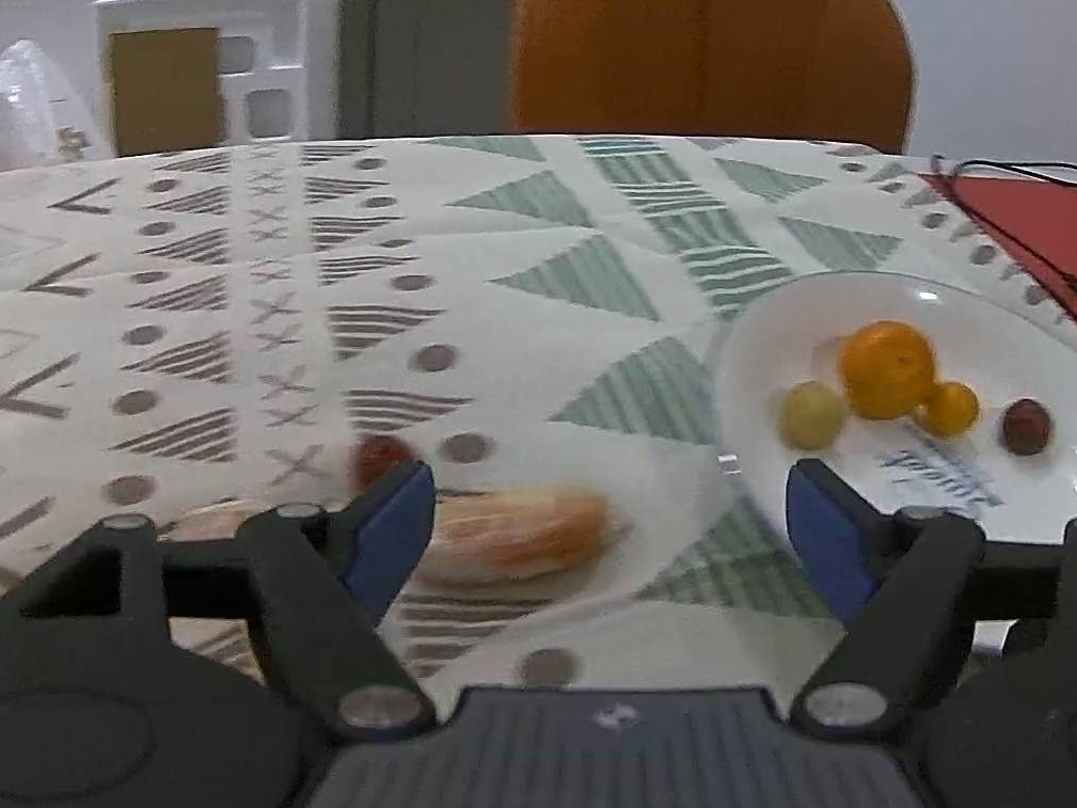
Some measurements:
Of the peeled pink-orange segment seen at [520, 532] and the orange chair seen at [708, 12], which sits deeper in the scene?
The orange chair sits farther back.

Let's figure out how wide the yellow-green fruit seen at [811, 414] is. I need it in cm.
That'd be about 2.7 centimeters.

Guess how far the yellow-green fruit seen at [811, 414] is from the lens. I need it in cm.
Maybe 29.5 centimeters.

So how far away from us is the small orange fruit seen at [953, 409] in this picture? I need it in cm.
Close to 31.0 centimeters.

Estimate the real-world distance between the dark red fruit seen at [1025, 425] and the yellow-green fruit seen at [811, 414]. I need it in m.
Best guess: 0.106 meters.

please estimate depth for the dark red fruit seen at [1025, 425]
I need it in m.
It's about 0.311 meters away.

